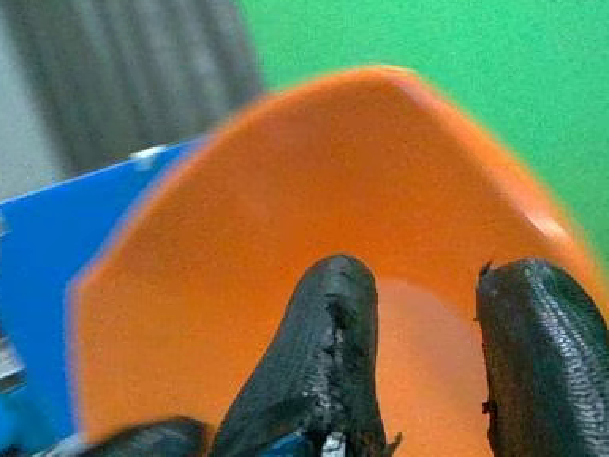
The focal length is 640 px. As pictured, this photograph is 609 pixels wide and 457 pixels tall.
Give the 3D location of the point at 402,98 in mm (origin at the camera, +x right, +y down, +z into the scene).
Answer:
(32, -42, 206)

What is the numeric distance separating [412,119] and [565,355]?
14.8cm

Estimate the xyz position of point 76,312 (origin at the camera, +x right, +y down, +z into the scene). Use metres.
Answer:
(-0.090, 0.034, 0.268)

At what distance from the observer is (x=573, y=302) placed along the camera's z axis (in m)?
0.08

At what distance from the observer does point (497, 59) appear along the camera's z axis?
1.382 ft

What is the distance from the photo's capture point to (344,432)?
0.06 m

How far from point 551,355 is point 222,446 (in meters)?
0.04

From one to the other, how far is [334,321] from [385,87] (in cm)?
14.7

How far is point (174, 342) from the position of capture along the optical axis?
27.2 cm

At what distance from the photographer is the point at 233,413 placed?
0.223 ft

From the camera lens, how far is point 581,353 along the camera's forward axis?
0.219 feet

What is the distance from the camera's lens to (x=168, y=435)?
24.5 cm

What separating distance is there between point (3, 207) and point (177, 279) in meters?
0.41

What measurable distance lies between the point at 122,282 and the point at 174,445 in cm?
7.1

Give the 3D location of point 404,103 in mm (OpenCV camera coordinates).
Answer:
(32, -40, 206)

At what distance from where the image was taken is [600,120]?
14.69 inches

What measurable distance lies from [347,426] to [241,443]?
0.01 m

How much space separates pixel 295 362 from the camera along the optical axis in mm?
69
